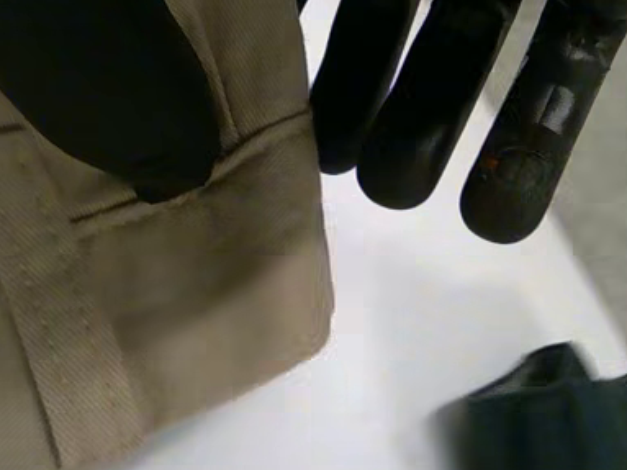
> Estimate depth: the surface at (423, 262). Give it in inches. Just the number.
14.1
> Estimate depth: the surface at (331, 447). Give it in inches. Just the number.
9.5
> Estimate depth: the surface at (393, 226). Give it in inches. Just the number.
13.8
> Estimate depth: the surface at (491, 418). Give it in inches. Just the number.
10.3
> Estimate depth: the surface at (519, 51). Give it in inches. Just the number.
22.8
